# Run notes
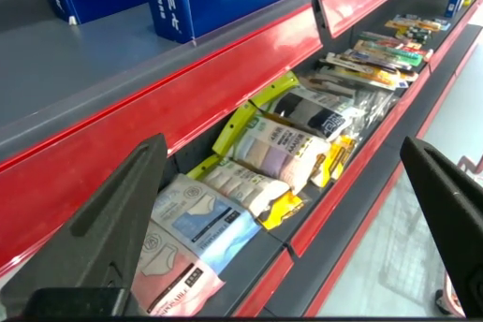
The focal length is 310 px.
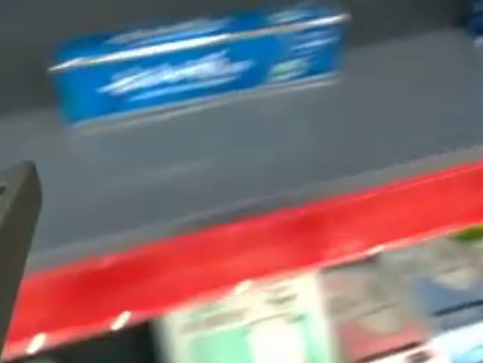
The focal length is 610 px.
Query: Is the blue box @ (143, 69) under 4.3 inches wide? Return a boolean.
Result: true
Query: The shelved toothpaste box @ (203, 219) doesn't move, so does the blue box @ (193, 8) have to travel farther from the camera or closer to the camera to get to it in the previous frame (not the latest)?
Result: farther
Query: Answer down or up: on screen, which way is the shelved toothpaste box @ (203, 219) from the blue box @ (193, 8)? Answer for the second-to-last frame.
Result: down
